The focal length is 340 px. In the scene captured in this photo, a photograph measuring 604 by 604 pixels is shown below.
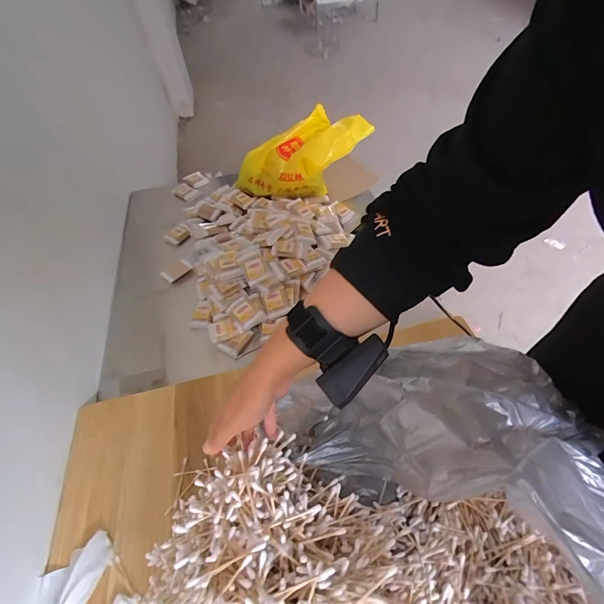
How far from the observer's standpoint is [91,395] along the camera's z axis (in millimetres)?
713

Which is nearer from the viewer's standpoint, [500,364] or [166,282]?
[500,364]

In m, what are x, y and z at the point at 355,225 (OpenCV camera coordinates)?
(0.160, -0.231, 1.023)

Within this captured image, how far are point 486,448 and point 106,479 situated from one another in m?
0.58

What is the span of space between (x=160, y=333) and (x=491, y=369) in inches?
27.40

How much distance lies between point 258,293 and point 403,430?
51.9 cm

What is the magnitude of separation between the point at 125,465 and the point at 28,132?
2.774 feet

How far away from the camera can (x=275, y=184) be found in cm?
106.1

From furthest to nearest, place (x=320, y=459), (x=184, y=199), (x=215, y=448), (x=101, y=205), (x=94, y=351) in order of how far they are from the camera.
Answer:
1. (x=184, y=199)
2. (x=101, y=205)
3. (x=94, y=351)
4. (x=320, y=459)
5. (x=215, y=448)

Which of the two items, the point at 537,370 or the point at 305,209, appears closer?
the point at 537,370

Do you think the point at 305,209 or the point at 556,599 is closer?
the point at 556,599

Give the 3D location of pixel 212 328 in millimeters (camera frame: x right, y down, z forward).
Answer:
(-203, 61, 770)

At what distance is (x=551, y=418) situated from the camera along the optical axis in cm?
40.5

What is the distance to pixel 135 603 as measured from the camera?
0.45 meters

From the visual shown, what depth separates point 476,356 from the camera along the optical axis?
1.483ft

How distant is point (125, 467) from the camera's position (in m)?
0.57

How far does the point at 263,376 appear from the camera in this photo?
1.014ft

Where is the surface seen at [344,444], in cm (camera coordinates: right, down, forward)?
(5.1, 17.0, 40.5)

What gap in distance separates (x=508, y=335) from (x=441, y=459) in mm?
1266

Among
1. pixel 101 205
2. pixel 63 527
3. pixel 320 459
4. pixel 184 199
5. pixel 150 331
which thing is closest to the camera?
pixel 320 459

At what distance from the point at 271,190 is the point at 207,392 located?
694 mm

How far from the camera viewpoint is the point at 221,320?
0.79 meters

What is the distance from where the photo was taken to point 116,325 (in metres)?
0.81
